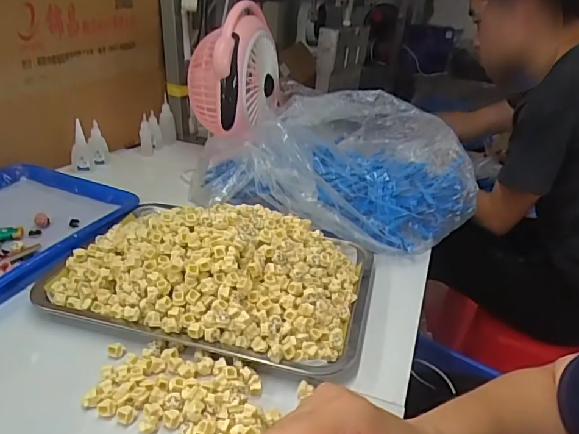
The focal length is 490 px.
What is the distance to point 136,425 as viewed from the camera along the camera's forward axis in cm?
39.3

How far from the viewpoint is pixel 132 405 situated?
411 millimetres

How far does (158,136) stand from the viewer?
98.5 cm

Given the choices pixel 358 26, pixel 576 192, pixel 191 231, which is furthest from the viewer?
pixel 358 26

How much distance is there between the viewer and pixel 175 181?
875 mm

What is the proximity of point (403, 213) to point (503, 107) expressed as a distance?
69.6cm

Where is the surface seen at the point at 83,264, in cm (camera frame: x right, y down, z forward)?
(-23.6, 5.4, 55.1)

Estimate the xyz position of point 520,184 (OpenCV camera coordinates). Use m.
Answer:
(0.424, -0.058, 0.919)

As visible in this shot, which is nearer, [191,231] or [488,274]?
[191,231]

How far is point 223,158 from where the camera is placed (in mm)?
746

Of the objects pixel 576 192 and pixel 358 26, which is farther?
pixel 358 26

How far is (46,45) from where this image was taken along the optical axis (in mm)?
793

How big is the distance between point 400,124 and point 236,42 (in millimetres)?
312

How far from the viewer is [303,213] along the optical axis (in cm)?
65.3

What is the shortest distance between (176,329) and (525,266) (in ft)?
2.39

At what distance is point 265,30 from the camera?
3.034ft

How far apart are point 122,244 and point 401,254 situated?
359mm

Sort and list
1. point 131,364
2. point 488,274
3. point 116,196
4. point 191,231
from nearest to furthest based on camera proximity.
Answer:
1. point 131,364
2. point 191,231
3. point 116,196
4. point 488,274

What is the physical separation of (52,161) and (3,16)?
0.23 m

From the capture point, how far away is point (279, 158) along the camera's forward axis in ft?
2.21

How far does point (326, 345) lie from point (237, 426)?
12.8 centimetres

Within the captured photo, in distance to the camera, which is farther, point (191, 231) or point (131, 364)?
point (191, 231)

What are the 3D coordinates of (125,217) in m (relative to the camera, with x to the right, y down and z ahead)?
(-0.234, 0.001, 0.692)
